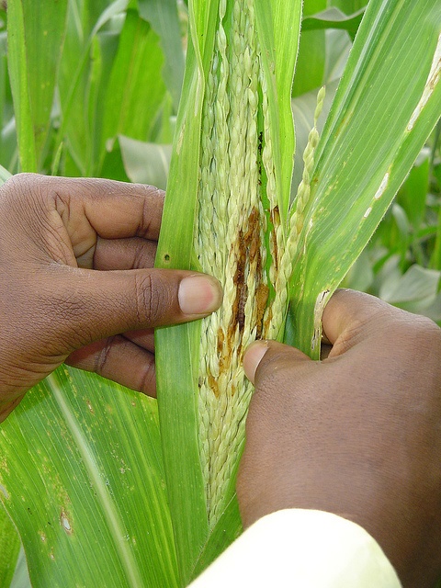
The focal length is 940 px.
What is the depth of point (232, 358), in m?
0.396
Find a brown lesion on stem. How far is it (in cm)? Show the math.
Pixel: (242, 273)
Opposite edges: (238, 352), (254, 207)
Span in the image = sqrt((254 - 238)**2 + (352 - 207)**2) = 146 px
Physical span ~ 6.1 cm
Distance = focal length * physical span / span in the image = 940 * 6.1 / 146 = 39.3 cm
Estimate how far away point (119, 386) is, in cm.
46.7
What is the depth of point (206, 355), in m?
0.401
